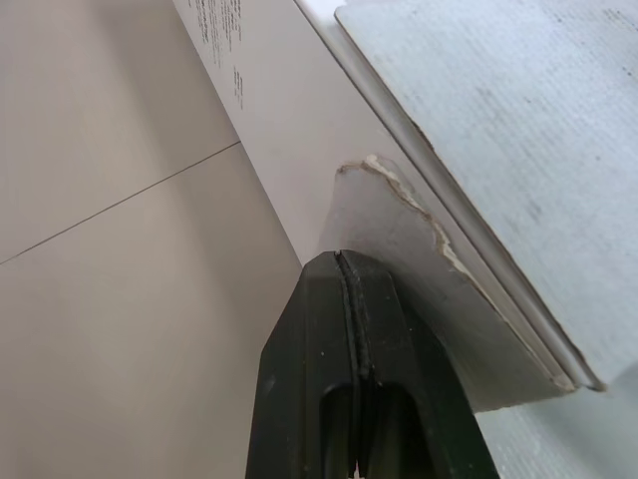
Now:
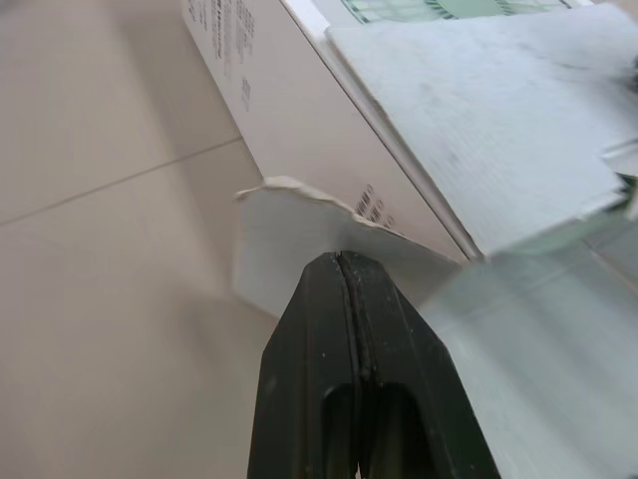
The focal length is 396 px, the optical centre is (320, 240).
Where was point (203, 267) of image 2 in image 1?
[204, 313]
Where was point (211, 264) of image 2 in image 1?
[213, 308]
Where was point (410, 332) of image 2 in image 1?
on the gripper
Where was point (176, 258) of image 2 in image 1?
[173, 304]
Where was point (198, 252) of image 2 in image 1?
[197, 294]
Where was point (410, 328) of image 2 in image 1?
on the gripper
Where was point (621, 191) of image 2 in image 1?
out of view
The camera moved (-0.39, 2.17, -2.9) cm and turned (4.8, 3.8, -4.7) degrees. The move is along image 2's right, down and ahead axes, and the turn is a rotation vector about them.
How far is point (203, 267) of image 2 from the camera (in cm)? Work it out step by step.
Same point in image 1: (204, 313)
Lens distortion: small
Without the rotation = (204, 313) rotated by (-4.8, -3.8, 4.7) degrees = (165, 339)
Shift in y = 339 - 267 = 72 px
Pixels from centre = 339 - 240 = 99 px
Depth = (focal length × move down - pixels from centre × move ahead) / shift = (396 × 2.17 - 99 × (-2.9)) / 72 = (859.32 - (-287.1)) / 72 = 1146.42 / 72 = 15.9 cm
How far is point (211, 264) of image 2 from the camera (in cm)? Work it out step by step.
Same point in image 1: (213, 308)
Lens distortion: small
Without the rotation = (213, 308) rotated by (-4.8, -3.8, 4.7) degrees = (175, 334)
Shift in y = 334 - 264 = 70 px
Pixels from centre = 334 - 240 = 94 px
Depth = (focal length × move down - pixels from centre × move ahead) / shift = (396 × 2.17 - 94 × (-2.9)) / 70 = (859.32 - (-272.6)) / 70 = 1131.92 / 70 = 16.2 cm
